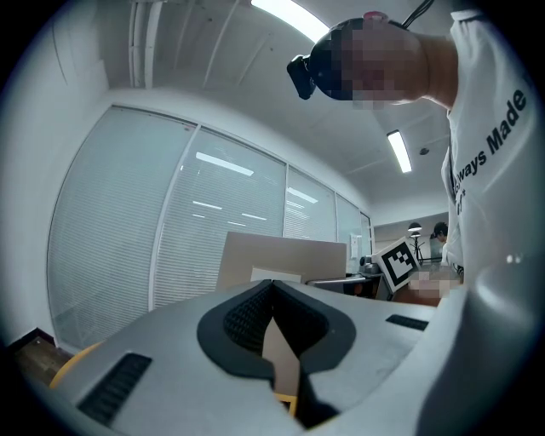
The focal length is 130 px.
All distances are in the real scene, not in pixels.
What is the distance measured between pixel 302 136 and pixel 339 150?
1228 millimetres

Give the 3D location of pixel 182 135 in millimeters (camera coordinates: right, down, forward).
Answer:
(-871, -783, 963)

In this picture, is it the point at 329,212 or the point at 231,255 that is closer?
the point at 231,255

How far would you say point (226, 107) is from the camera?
1.295 metres

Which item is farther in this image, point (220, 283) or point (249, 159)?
point (249, 159)

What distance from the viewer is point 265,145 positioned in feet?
4.976

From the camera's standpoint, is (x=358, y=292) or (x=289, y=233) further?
(x=289, y=233)

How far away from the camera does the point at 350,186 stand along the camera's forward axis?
8.911 feet

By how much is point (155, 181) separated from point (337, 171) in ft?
9.567

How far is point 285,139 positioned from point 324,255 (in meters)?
1.998

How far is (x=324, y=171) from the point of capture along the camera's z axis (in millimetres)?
2159

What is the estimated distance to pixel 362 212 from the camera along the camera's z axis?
2762 mm

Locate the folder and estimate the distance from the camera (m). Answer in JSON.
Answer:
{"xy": [281, 254], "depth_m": 0.215}

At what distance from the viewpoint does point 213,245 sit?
979mm

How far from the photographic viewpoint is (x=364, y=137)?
84.97 inches

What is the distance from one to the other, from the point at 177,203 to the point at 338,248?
3.651 ft

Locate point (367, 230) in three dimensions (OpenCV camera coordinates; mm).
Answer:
(2402, 344, 2839)

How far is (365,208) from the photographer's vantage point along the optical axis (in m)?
3.056
